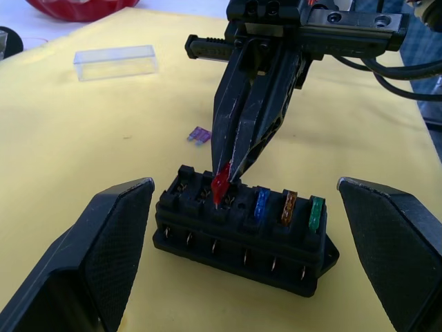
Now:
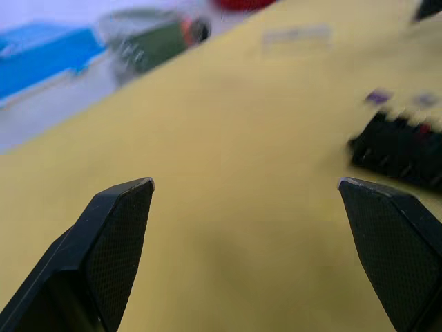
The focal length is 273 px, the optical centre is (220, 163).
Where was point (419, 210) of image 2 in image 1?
on the gripper
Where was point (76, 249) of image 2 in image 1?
on the gripper
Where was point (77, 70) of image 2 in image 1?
out of view
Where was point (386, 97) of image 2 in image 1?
[206, 136]
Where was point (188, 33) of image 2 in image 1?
out of view
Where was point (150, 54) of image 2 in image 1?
out of view
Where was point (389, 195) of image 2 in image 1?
on the gripper
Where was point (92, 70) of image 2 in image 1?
out of view
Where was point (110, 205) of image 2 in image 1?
on the gripper
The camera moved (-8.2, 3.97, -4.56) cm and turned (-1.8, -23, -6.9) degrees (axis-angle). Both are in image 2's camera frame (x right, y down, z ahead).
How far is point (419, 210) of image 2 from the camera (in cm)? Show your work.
Same point in image 1: it moves with the camera, so can't triangulate
Estimated depth ≈ 6.9 cm
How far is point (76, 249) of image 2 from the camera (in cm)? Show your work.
Same point in image 1: it moves with the camera, so can't triangulate
Estimated depth ≈ 5.8 cm
